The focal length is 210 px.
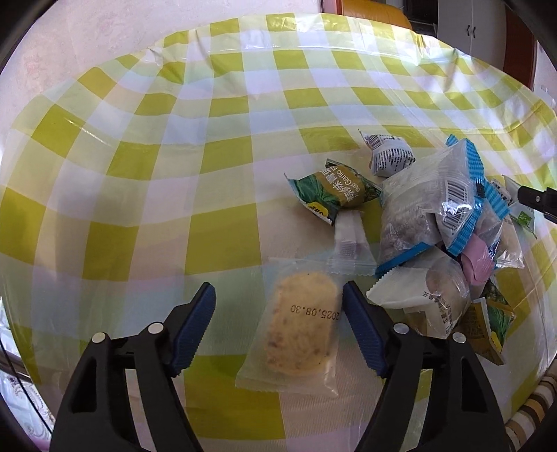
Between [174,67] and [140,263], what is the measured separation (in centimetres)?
35.6

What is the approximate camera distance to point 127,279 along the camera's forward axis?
138 millimetres

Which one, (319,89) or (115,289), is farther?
(319,89)

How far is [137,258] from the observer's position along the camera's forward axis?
0.490ft

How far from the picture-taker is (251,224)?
160mm

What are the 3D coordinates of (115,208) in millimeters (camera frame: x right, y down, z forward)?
(-161, -23, 165)

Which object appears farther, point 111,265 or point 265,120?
point 265,120

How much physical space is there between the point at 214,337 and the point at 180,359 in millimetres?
53

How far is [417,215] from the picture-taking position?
91 mm

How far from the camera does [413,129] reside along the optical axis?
0.23 meters

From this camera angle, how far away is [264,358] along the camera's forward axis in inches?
4.10

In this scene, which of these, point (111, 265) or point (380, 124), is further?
point (380, 124)

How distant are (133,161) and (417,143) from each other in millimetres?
335

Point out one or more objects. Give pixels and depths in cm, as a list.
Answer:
- checked tablecloth [173,173]: 20.2 cm
- round biscuit [299,330]: 10.0 cm
- dark green garlic packet [334,189]: 14.6 cm

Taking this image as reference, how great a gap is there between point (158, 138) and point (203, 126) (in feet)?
0.20

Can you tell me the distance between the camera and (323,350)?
9.6 cm

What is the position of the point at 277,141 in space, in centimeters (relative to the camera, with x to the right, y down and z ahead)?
(-0.2, -9.9, 22.2)

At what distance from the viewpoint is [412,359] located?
0.05 m
